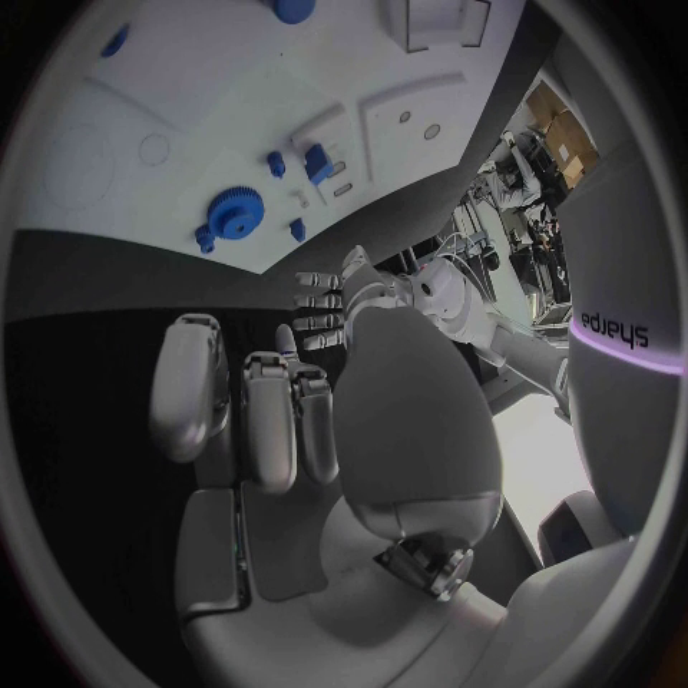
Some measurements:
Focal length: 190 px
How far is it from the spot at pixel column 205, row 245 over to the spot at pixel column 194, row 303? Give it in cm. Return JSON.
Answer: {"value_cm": 18.1}
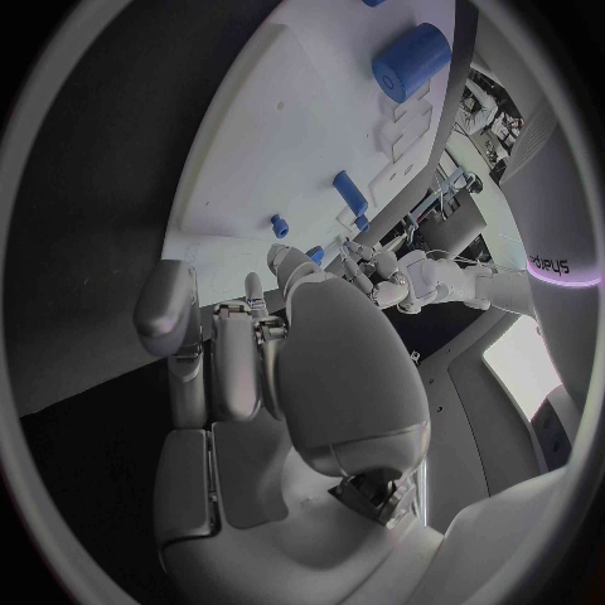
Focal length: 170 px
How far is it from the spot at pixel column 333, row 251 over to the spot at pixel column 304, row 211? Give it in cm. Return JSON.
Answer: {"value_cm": 22.3}
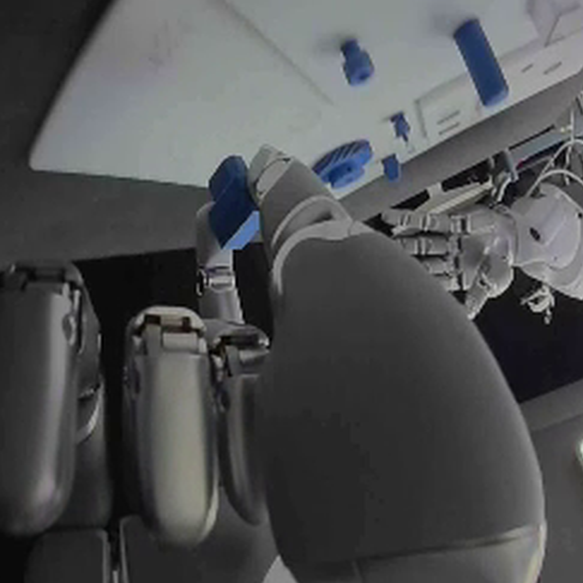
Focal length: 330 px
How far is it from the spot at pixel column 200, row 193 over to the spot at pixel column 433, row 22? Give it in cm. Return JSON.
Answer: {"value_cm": 20.0}
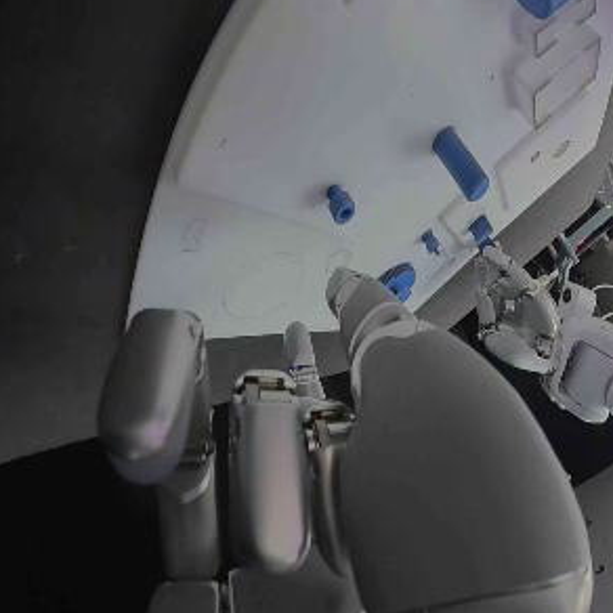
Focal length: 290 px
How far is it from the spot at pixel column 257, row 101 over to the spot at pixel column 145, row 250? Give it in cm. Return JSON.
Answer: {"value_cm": 8.3}
